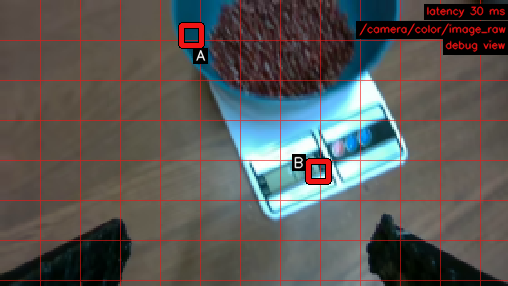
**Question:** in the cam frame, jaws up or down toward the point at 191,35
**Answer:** Up from the camera's view.

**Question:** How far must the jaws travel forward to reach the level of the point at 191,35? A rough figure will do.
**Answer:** 16 cm.

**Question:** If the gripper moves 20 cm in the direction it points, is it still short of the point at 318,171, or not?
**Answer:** No.

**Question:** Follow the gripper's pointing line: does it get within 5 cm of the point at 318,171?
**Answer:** No.

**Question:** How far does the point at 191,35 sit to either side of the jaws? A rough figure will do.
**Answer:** About 5 cm to the left.

